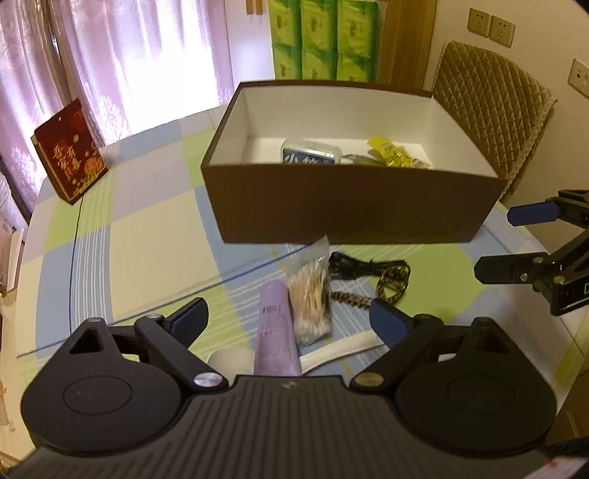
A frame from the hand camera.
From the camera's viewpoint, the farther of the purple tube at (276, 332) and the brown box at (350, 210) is the brown box.
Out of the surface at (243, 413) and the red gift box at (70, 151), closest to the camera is the surface at (243, 413).
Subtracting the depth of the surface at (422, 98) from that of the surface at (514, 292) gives -0.127m.
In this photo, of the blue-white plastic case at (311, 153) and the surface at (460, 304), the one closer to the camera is the surface at (460, 304).
